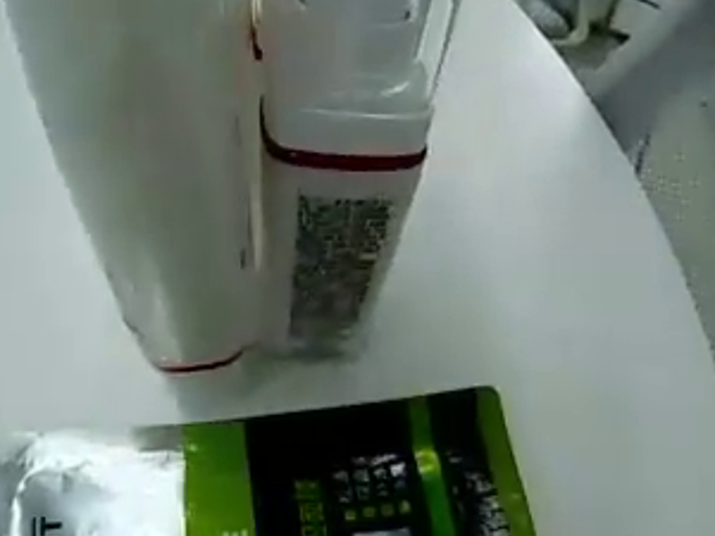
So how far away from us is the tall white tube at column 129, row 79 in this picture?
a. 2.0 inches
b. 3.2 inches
a
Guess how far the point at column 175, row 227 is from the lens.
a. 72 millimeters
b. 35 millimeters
a
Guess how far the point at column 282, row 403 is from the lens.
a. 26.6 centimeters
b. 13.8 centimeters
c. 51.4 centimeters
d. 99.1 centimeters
b
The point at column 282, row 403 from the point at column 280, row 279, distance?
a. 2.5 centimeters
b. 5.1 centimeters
b
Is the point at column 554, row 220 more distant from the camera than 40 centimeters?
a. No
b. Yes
a
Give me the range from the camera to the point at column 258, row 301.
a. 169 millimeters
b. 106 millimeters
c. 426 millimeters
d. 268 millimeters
b
